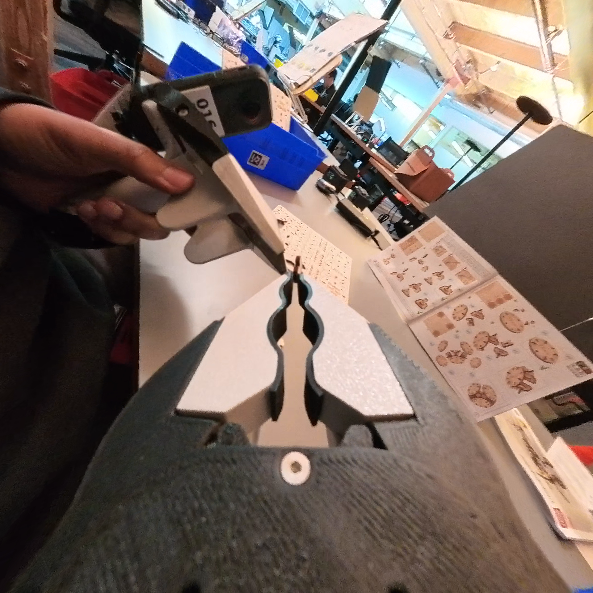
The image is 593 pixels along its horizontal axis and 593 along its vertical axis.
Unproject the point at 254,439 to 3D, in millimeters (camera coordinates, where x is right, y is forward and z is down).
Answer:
(-31, 185, 106)

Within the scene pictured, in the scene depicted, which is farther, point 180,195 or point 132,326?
point 132,326

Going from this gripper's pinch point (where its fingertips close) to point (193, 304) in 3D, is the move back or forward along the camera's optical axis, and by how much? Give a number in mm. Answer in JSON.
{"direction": "forward", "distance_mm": 82}

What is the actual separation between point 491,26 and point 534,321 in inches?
269.68

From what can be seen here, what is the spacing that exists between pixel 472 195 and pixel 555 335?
309mm

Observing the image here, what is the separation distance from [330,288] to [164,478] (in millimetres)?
362

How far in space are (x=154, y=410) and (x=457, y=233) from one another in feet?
1.927

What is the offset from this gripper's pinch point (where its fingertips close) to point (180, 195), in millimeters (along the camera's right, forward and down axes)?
(-72, 1, -48)

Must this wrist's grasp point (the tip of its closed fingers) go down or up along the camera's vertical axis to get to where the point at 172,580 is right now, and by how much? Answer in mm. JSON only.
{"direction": "down", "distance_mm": 57}

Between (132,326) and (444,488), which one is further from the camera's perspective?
(132,326)

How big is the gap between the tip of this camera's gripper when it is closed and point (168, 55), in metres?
0.836

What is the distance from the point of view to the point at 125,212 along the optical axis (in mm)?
174

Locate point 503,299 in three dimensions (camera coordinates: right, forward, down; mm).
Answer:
(342, 411, 4)

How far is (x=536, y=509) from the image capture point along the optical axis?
0.329 meters

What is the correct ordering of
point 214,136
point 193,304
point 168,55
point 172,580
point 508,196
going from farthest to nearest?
point 168,55, point 508,196, point 193,304, point 214,136, point 172,580

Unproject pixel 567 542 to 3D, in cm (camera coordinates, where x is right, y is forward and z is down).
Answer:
(35.1, 32.2, 31.8)

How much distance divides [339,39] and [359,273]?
123.4 cm

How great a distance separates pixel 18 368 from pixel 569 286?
2.046 ft

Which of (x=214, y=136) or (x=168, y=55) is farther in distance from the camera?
(x=168, y=55)

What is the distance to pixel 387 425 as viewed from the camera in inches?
2.41

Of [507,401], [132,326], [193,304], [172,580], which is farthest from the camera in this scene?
[507,401]

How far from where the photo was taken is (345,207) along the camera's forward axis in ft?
2.248

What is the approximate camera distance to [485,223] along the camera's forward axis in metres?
0.484

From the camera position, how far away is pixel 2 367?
0.109 meters

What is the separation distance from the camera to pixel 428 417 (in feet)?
0.208

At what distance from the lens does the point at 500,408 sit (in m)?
0.375

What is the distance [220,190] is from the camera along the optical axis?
152 mm
